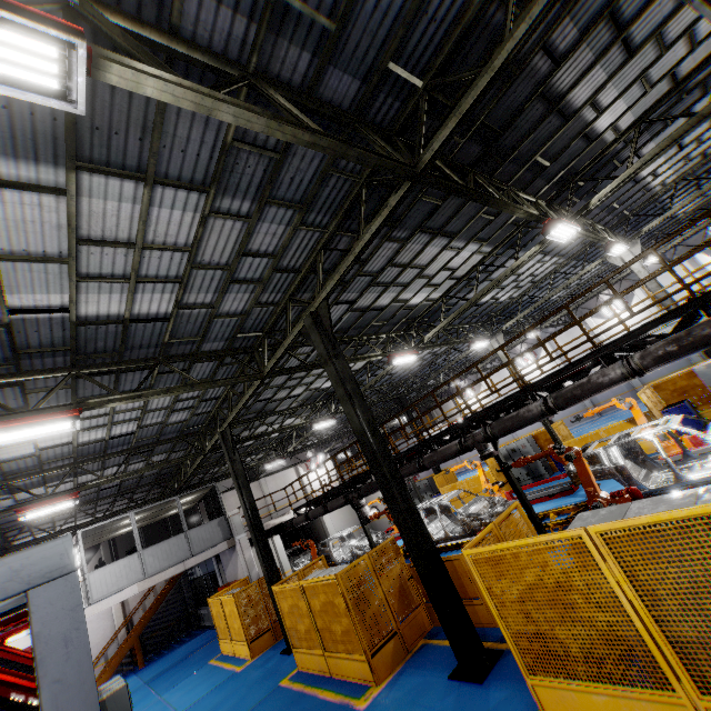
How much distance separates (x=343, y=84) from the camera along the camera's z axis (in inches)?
217

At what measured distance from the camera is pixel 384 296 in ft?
41.9

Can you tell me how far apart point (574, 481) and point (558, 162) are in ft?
30.0

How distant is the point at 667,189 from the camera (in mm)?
15125

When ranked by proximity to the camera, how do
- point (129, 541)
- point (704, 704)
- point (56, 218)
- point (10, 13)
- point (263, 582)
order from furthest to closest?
point (129, 541), point (263, 582), point (56, 218), point (704, 704), point (10, 13)

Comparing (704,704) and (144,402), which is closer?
(704,704)

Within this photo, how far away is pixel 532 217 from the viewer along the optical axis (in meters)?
9.64

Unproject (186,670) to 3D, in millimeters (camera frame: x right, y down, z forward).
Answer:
(-7502, 13947, 15742)

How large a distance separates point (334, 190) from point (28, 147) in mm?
4738

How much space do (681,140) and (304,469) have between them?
3398cm

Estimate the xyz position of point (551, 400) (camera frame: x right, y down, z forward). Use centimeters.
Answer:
(496, 114, 899)

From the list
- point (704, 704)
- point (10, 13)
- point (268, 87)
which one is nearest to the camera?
point (10, 13)

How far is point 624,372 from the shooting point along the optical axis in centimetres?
779

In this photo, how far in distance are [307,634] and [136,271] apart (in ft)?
33.0

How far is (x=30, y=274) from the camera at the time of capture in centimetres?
604

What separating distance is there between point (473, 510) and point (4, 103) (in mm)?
15675

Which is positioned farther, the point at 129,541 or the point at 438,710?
the point at 129,541

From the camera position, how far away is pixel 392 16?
4.96m

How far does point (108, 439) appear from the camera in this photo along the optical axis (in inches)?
517

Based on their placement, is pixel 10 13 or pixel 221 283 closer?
pixel 10 13

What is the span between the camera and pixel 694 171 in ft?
49.4

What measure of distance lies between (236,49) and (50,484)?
17.8 m

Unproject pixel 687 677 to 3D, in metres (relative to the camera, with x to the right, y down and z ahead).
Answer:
(3.42, 3.31, 3.66)
